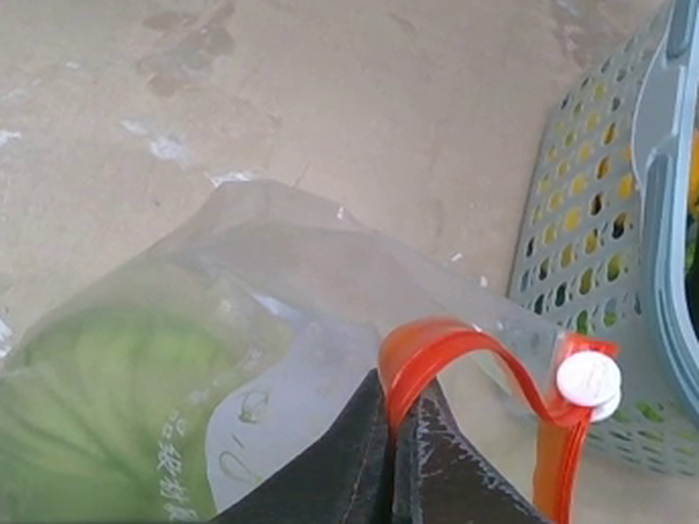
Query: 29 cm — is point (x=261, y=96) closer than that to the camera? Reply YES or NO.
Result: NO.
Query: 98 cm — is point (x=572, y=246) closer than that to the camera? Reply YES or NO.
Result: YES.
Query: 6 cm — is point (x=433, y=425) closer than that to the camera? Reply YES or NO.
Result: NO.
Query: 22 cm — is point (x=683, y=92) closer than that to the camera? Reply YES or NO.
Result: NO.
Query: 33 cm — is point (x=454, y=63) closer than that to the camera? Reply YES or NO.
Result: NO.
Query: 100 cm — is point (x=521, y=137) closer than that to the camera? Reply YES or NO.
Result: YES.
